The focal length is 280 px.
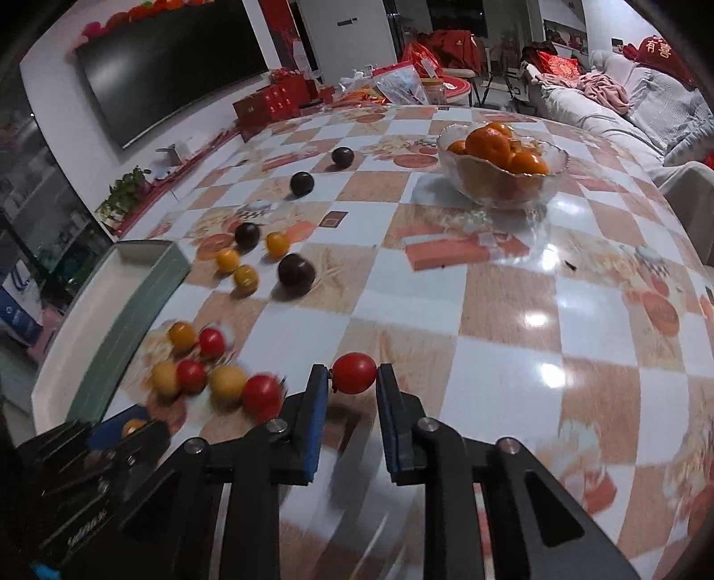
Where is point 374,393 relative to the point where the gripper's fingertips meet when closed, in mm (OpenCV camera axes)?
(11, 10, 8)

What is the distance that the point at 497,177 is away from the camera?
6.43 inches

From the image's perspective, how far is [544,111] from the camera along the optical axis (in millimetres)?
1226

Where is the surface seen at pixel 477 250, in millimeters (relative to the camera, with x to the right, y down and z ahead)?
(91, -40, 179)

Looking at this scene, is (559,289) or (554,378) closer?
(554,378)

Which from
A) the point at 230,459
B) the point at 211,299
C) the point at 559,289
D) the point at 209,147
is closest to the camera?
the point at 230,459

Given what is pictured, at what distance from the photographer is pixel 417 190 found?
23.8 cm

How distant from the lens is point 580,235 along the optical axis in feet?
0.54

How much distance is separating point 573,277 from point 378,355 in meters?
0.15

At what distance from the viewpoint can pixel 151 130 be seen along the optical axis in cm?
134.3

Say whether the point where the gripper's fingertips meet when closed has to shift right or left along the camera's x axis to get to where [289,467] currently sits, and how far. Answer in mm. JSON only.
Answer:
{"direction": "left", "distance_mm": 16}

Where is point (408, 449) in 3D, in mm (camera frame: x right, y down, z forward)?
(16, 39, 65)

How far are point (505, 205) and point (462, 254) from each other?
0.220ft

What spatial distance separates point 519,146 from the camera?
0.574 feet

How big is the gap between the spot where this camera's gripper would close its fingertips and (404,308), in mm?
59

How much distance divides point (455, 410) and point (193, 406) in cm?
16.3

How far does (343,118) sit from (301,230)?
33.7cm

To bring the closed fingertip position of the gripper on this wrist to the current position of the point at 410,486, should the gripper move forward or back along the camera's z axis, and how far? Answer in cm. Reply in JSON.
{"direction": "back", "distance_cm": 2.4}

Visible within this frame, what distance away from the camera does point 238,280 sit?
0.20 meters

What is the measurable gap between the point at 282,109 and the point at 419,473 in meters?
2.53

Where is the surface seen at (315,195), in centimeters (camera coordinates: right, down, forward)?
(-3.7, -11.7, 27.3)

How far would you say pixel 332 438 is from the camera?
0.13 m

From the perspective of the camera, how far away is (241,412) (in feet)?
0.48

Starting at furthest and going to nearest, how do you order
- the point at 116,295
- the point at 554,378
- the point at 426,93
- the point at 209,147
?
the point at 209,147 → the point at 426,93 → the point at 116,295 → the point at 554,378

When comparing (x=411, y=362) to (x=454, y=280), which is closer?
(x=411, y=362)

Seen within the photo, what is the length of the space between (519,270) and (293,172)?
0.961 feet

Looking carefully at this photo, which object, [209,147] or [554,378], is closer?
[554,378]
